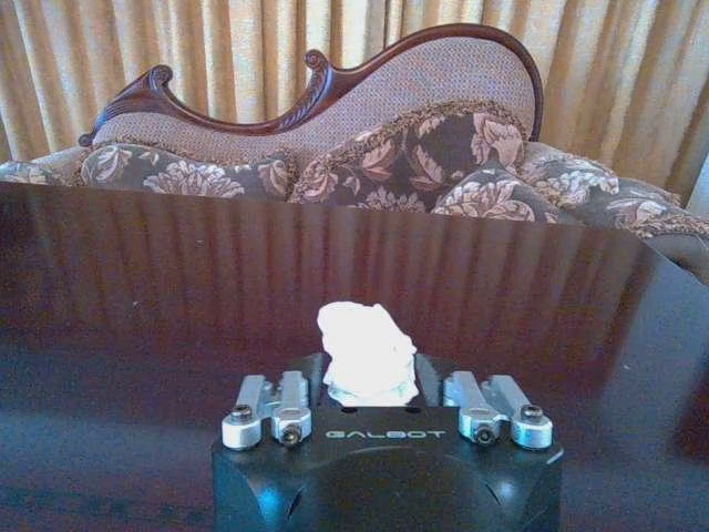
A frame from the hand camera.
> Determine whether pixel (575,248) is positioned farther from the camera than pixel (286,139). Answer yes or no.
no
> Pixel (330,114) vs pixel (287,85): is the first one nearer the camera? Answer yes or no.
yes
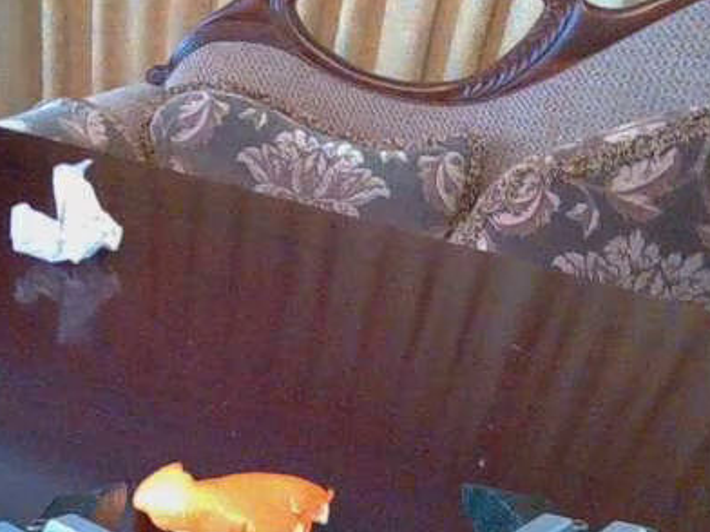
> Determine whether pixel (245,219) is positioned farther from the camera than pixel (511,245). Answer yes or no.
no
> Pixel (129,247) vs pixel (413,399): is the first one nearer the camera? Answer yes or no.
no
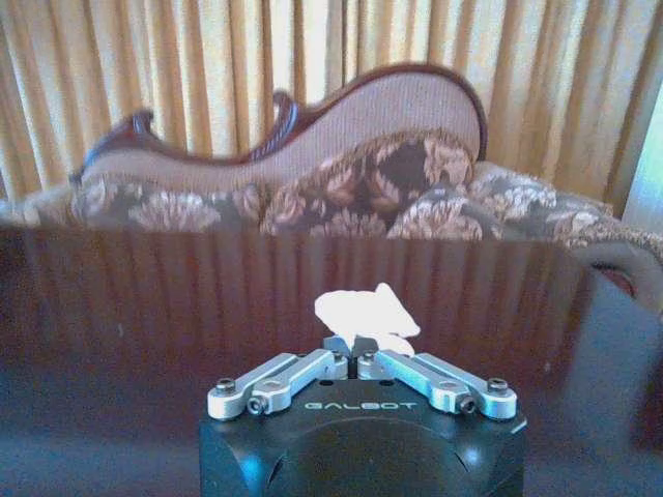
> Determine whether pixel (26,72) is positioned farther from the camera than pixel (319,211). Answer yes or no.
yes
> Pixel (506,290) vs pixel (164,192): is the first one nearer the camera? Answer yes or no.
yes
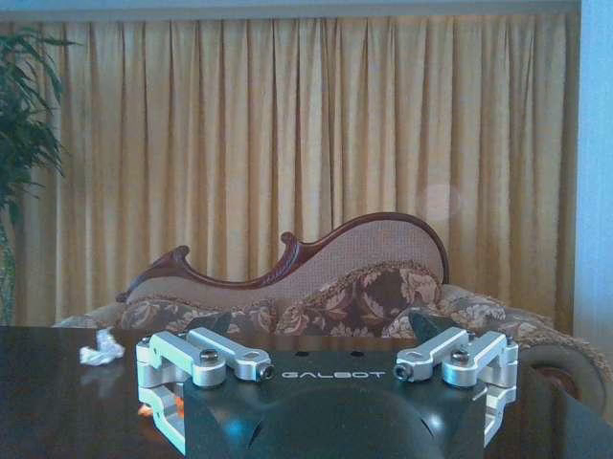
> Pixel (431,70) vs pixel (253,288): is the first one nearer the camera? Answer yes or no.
no
